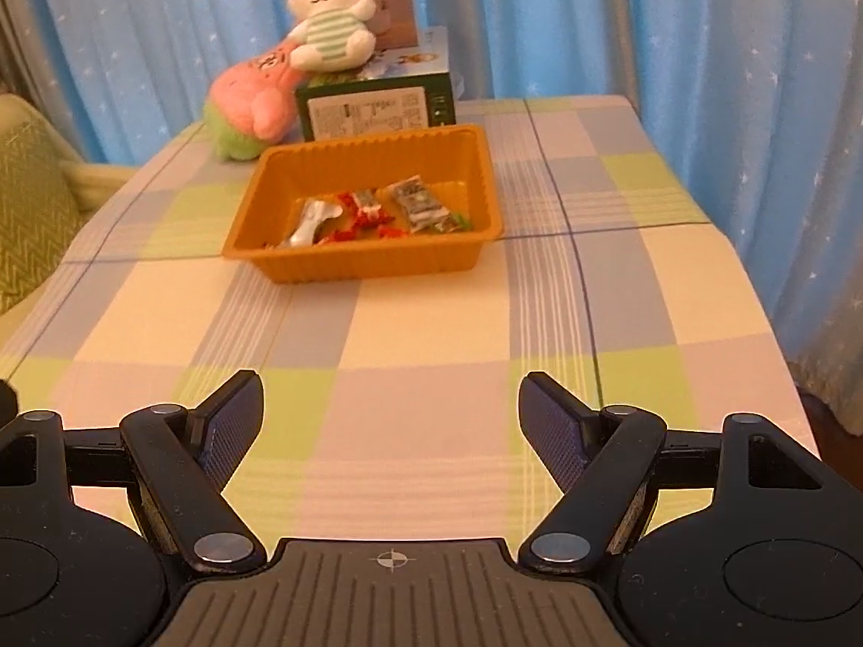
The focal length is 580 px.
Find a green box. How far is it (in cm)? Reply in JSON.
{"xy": [403, 88], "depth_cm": 70.6}
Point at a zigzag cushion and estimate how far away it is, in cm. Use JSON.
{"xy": [1, 207], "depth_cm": 117.9}
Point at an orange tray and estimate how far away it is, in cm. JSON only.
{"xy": [450, 158], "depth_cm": 68.0}
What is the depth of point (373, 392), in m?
0.46
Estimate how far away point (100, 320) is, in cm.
58.1
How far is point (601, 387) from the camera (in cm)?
42.5
